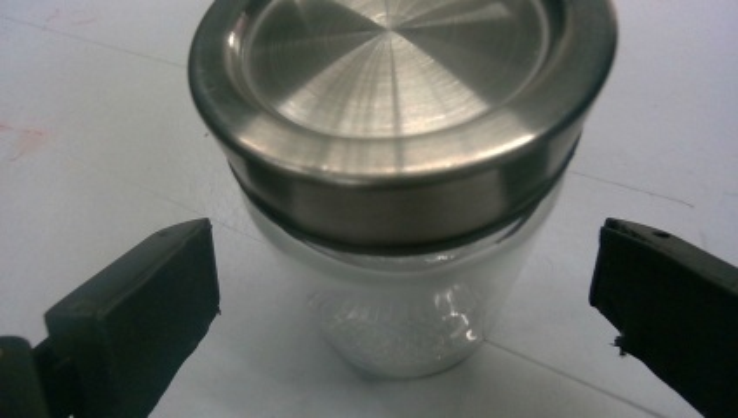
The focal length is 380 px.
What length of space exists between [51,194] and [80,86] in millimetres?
99

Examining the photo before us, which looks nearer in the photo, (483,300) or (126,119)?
(483,300)

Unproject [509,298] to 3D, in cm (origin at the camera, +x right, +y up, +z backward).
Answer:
(5.5, -3.5, -14.8)

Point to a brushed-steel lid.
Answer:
(401, 86)

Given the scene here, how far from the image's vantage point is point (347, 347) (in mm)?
142

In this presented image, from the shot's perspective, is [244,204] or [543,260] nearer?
[543,260]

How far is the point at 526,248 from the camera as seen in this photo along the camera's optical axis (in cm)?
16.0

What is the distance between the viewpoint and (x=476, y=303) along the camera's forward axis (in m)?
0.148

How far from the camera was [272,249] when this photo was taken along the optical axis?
170mm

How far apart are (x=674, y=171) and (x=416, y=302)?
137mm

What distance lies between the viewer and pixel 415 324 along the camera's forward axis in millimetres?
144

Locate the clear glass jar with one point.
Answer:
(409,305)

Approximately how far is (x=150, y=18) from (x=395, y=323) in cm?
31.8

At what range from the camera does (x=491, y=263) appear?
0.516ft

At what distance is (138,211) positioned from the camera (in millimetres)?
191

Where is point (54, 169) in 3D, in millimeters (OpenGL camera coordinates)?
(-178, 22, -213)

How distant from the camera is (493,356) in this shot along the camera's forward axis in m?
0.137

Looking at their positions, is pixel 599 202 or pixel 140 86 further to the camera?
pixel 140 86

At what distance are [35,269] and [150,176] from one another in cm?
6.6
